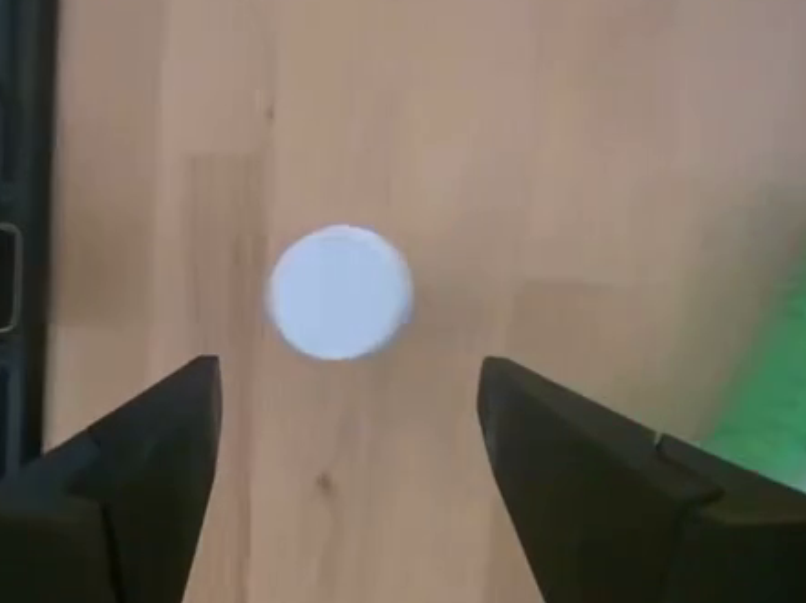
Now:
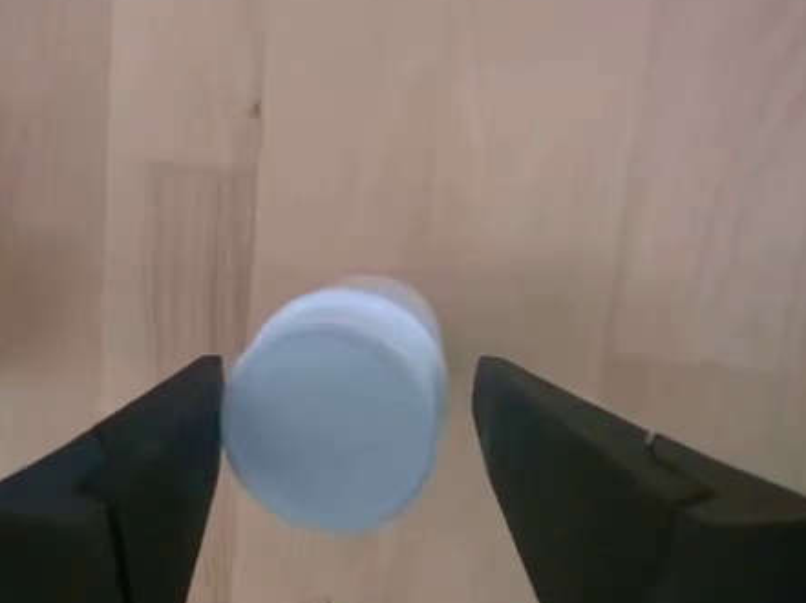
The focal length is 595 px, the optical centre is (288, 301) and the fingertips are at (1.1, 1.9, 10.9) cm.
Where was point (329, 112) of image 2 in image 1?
[322, 114]
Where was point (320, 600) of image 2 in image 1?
[320, 471]
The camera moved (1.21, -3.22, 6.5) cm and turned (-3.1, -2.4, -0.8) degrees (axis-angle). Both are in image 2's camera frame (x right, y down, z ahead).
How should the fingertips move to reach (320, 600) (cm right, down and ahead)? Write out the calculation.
Match in image 1: (320, 471)
Lens distortion: small
Corrected for the turn = (320, 471) rotated by (3.1, 2.4, 0.8) degrees = (342, 438)
Parallax in y = 438 - 600 = -162 px
Pixels from centre = 438 - 301 = 137 px
Depth = (focal length × move down - pixels from centre × move ahead) / parallax = (595 × (-3.22) - 137 × 6.5) / (-162) = (-1915.9 - 890.5) / (-162) = -2806.4 / (-162) = 17.3 cm
Right of the camera = (x - centre x) × depth / focal length = (320 - 288) × 17.3 / 595 = 0.9 cm
Down from the camera = (y - centre y) × depth / focal length = (600 - 301) × 17.3 / 595 = 8.7 cm
From the fingertips = (right, down, depth) - fingertips = (0.9, 8.7, 17.3) - (1.1, 1.9, 10.9) = (-0.2, 6.8, 6.4) cm
Would the fingertips close on that exact spot? no
